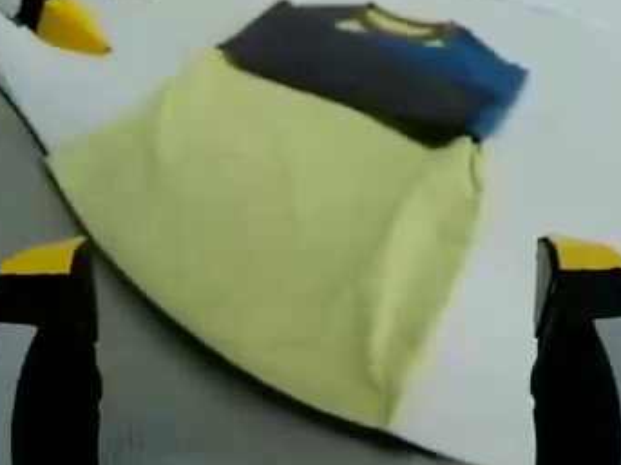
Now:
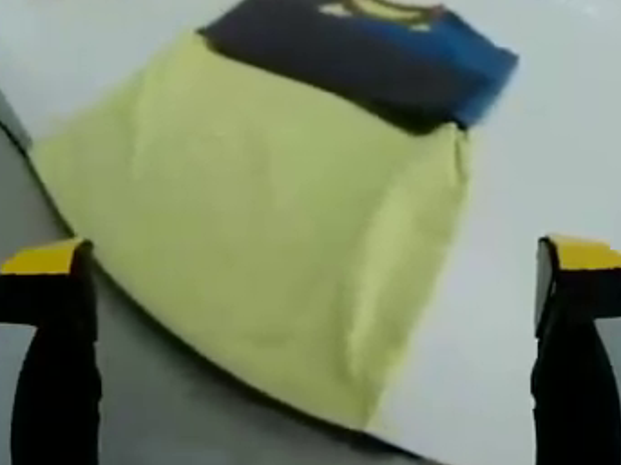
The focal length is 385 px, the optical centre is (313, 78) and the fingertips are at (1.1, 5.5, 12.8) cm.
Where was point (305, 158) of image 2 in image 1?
[324, 170]
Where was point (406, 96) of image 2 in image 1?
[421, 110]
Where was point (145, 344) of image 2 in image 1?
[167, 349]
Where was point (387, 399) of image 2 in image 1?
[407, 402]
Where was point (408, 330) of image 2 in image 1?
[426, 333]
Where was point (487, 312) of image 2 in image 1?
[501, 315]
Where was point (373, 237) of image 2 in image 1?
[392, 248]
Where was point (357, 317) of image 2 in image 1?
[377, 322]
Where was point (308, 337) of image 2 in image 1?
[330, 341]
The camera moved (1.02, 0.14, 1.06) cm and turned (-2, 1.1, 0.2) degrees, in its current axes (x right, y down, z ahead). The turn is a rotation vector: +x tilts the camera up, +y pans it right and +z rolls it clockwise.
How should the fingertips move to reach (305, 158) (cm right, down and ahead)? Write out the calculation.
In image 1: (324, 170)
Lens distortion: too large to triangulate
Estimated depth: about 29.9 cm
Right of the camera = (x - centre x) * depth / focal length = (305 - 313) * 29.9 / 385 = -0.6 cm
Down from the camera = (y - centre y) * depth / focal length = (158 - 78) * 29.9 / 385 = 6.2 cm
Offset = (right, down, depth) - fingertips = (-0.6, 6.2, 29.9) - (1.1, 5.5, 12.8) = (-1.7, 0.7, 17.1) cm
Would the fingertips close on that exact spot? no
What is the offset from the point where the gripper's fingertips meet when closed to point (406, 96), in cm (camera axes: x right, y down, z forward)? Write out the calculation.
In image 1: (421, 110)
Lens distortion: small
Without the rotation = (421, 110) rotated by (2, -1.1, -0.2) degrees = (413, 96)
Disparity in x = 413 - 406 = 7 px, too small to triangulate
Estimated depth: about 33.9 cm
Right of the camera: about 8.3 cm
Down from the camera: about 1.7 cm
Offset = (right, down, depth) - fingertips = (8.3, 1.7, 33.9) - (1.1, 5.5, 12.8) = (7.2, -3.8, 21.1) cm
Would the fingertips close on that exact spot? no
